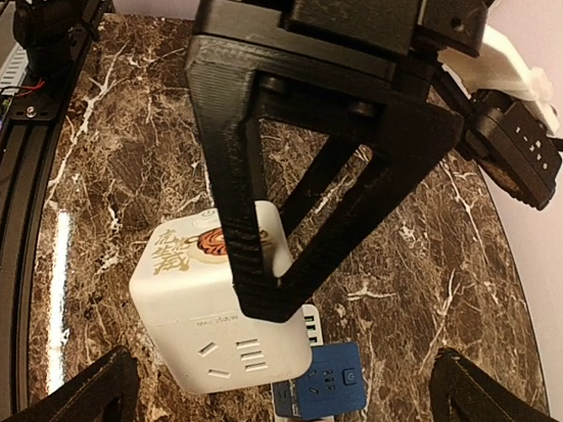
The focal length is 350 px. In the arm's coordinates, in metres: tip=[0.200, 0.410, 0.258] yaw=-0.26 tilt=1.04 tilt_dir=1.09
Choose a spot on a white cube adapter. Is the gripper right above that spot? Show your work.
White cube adapter: pixel (216, 349)
Spot straight below the gripper: (257, 376)
Offset right in the image ≈ -0.016 m
Offset up in the image ≈ 0.009 m
Image right, in the arm's axes = (cos(yaw), sin(yaw)) = (cos(-0.26), sin(-0.26)) = (0.966, -0.257)
Image up, in the arm's axes = (-sin(yaw), cos(yaw)) = (0.257, 0.966)
Move = offset right × image right + offset up × image up = -0.016 × (0.966, -0.257) + 0.009 × (0.257, 0.966) = (-0.013, 0.013) m
New position = tip + move = (0.200, 0.410) + (-0.013, 0.013) = (0.187, 0.423) m
Distance to move = √((-0.013)² + 0.013²) = 0.018 m
Lined up (within 0.02 m)? 0.018 < 0.02, so yes
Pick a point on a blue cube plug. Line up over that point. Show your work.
Blue cube plug: pixel (331, 387)
Spot straight below the gripper: (257, 376)
Offset right in the image ≈ 0.096 m
Offset up in the image ≈ -0.003 m
Image right, in the arm's axes = (cos(yaw), sin(yaw)) = (cos(-0.26), sin(-0.26)) = (0.966, -0.257)
Image up, in the arm's axes = (-sin(yaw), cos(yaw)) = (0.257, 0.966)
Move = offset right × image right + offset up × image up = 0.096 × (0.966, -0.257) + (-0.003) × (0.257, 0.966) = (0.092, -0.028) m
New position = tip + move = (0.200, 0.410) + (0.092, -0.028) = (0.292, 0.382) m
Distance to move = √(0.092² + (-0.028)²) = 0.096 m
Lined up before moving (within 0.02 m)? 0.096 ≥ 0.02, so no
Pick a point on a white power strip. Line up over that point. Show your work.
White power strip: pixel (316, 324)
Spot straight below the gripper: (257, 376)
Offset right in the image ≈ 0.111 m
Offset up in the image ≈ 0.061 m
Image right, in the arm's axes = (cos(yaw), sin(yaw)) = (cos(-0.26), sin(-0.26)) = (0.966, -0.257)
Image up, in the arm's axes = (-sin(yaw), cos(yaw)) = (0.257, 0.966)
Move = offset right × image right + offset up × image up = 0.111 × (0.966, -0.257) + 0.061 × (0.257, 0.966) = (0.123, 0.030) m
New position = tip + move = (0.200, 0.410) + (0.123, 0.030) = (0.323, 0.440) m
Distance to move = √(0.123² + 0.030²) = 0.127 m
Lined up before moving (within 0.02 m)? 0.127 ≥ 0.02, so no
